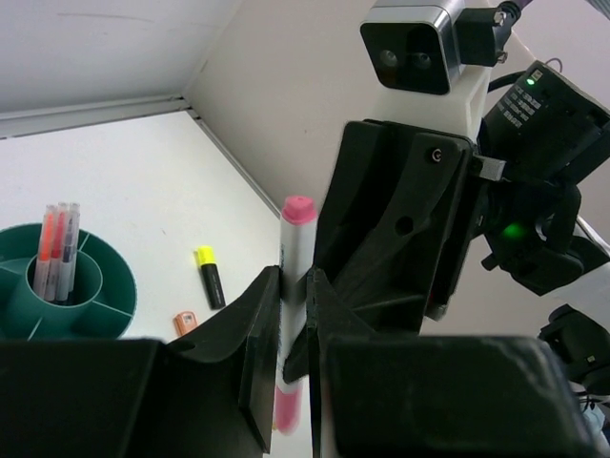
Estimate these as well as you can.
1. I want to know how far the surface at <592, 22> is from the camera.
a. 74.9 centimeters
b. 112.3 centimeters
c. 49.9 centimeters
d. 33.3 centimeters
b. 112.3 centimeters
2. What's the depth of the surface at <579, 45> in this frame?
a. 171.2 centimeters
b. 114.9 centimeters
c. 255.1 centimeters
b. 114.9 centimeters
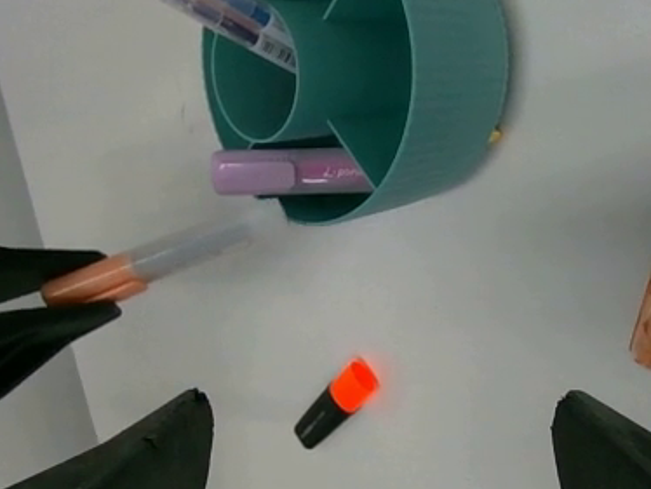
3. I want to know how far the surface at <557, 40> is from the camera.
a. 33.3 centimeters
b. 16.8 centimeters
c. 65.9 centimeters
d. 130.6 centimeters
a. 33.3 centimeters
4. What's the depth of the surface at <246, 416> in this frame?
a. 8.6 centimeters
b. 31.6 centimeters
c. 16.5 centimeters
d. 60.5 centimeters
d. 60.5 centimeters
